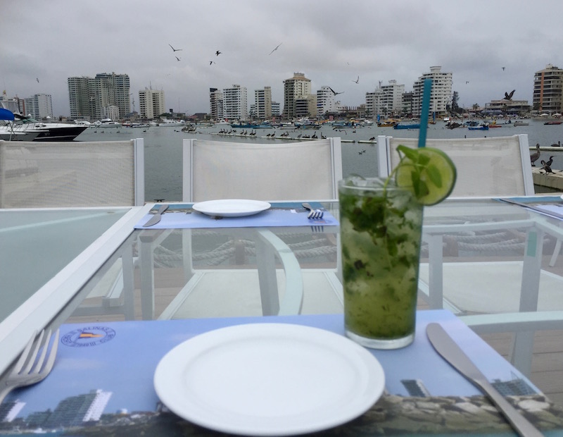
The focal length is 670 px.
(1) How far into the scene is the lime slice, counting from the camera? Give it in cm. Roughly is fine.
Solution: 62 centimeters.
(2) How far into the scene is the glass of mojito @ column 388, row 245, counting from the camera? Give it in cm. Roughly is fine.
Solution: 61 centimeters.
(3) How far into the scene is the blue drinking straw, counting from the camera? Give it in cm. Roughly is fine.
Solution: 66 centimeters.
